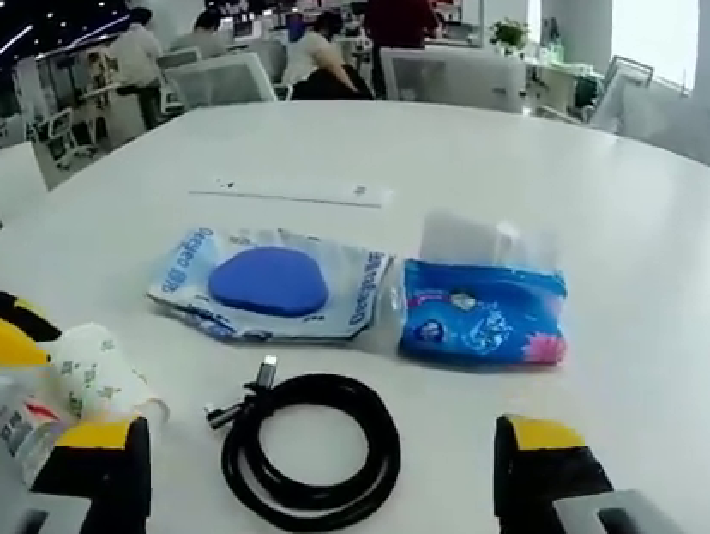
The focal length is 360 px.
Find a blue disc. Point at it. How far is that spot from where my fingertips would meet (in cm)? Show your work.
Where the fingertips would meet: pixel (343, 410), depth ≈ 12.8 cm
Blue disc: pixel (273, 280), depth ≈ 33.2 cm
Ahead = object depth - fingertip depth = 33.2 - 12.8 = 20.4 cm
Right of the fingertips ≈ -4.8 cm
Down from the fingertips ≈ -3.8 cm
Total distance = √(ahead² + right² + down²) = √(20.4² + (-4.8)² + (-3.8)²) = 21.3 cm
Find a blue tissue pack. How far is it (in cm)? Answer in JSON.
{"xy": [467, 313], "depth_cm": 25.8}
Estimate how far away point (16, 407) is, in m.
0.179
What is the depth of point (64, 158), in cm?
379.3
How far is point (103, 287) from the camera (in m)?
0.375
